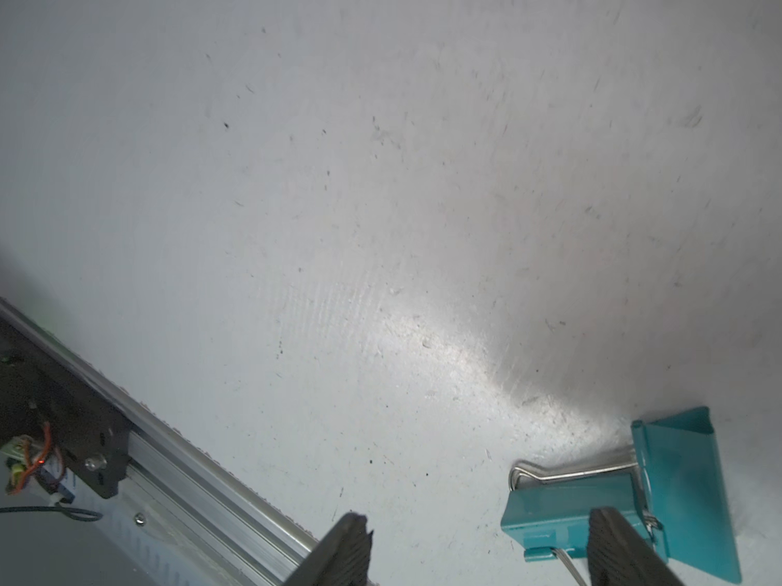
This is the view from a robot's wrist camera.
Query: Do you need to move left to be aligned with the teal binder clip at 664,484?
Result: No
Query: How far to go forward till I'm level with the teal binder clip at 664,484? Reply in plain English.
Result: About 19 mm along the axis.
